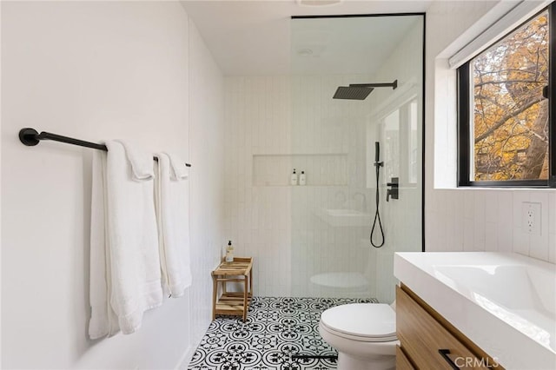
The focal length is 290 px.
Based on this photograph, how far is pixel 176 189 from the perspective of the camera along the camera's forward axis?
1.47 metres

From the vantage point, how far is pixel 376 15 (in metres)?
1.96

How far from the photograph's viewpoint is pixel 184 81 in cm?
197

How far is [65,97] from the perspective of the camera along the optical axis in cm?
91

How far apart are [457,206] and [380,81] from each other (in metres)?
1.02

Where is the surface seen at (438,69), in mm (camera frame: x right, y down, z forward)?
(1006, -723, 1798)

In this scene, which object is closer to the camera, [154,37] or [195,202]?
[154,37]

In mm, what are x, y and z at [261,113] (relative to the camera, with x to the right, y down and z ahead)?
(-178, -753, 3010)

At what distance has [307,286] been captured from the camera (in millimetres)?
2322

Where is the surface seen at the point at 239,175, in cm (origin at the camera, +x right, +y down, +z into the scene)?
(-41, -11, 305)

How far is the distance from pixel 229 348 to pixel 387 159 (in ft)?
5.98

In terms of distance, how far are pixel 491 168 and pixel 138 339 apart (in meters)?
1.95

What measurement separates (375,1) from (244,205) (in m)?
2.10

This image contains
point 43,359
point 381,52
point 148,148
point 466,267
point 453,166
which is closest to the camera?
point 43,359

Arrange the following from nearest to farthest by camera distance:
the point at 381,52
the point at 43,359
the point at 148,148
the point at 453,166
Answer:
the point at 43,359
the point at 148,148
the point at 453,166
the point at 381,52

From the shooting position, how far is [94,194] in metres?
0.96

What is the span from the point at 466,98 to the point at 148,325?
218cm

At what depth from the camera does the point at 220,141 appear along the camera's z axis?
290cm

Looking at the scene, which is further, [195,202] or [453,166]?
[195,202]

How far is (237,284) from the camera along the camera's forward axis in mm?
2977

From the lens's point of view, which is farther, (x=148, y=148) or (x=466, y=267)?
(x=148, y=148)

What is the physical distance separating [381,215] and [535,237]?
1038mm

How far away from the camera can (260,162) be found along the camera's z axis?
10.1 ft
